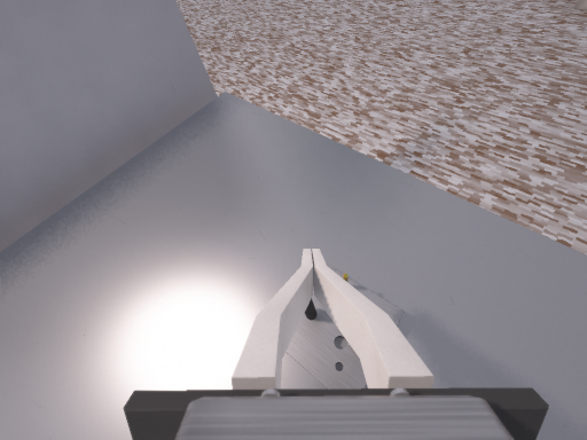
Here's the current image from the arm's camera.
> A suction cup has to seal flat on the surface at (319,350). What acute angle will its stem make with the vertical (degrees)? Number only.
0
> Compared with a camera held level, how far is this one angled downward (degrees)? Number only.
57
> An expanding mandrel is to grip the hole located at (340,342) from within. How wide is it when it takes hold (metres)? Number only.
0.011
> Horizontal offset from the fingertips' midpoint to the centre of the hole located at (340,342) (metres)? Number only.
0.038
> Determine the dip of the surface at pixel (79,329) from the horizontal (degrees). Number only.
0
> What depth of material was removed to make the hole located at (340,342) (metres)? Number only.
0.010
